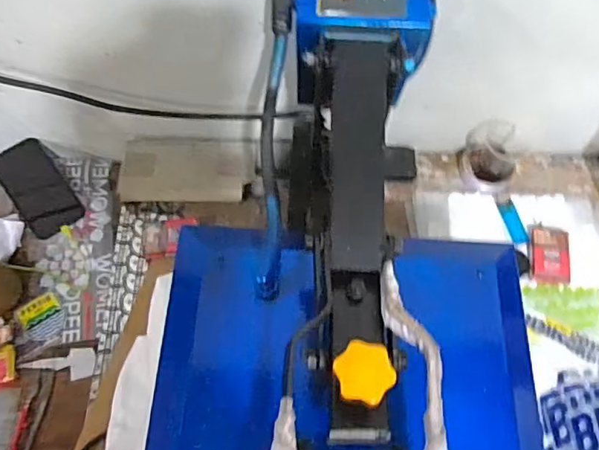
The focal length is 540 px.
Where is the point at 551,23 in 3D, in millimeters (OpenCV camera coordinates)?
(328, -262, 705)

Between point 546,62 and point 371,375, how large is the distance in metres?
0.552

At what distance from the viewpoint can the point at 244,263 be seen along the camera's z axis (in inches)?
21.87

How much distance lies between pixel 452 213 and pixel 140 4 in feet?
1.714

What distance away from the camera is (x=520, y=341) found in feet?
1.810

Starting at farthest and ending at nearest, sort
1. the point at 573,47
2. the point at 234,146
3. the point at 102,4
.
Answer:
1. the point at 234,146
2. the point at 573,47
3. the point at 102,4

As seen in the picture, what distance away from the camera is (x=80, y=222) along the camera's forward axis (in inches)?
33.23

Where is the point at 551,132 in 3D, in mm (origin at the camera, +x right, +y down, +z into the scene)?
(381, -139, 817)

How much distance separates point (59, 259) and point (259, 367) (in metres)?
0.457

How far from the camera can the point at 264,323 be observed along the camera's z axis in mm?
534

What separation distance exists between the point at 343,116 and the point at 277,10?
0.526 feet

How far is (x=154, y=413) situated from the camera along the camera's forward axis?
1.684 feet

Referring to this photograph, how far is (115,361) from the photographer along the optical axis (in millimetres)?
691

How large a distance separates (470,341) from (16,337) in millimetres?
615

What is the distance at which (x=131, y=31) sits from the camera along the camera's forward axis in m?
0.669

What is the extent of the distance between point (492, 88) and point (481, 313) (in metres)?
0.398

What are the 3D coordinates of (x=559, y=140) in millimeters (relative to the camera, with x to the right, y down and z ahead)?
(400, -130, 830)

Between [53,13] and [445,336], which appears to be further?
[53,13]

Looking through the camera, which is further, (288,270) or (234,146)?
(234,146)

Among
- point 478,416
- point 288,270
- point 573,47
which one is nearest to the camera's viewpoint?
point 478,416

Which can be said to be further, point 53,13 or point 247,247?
point 53,13

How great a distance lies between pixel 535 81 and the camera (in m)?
0.763

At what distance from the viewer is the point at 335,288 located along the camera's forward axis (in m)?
0.480
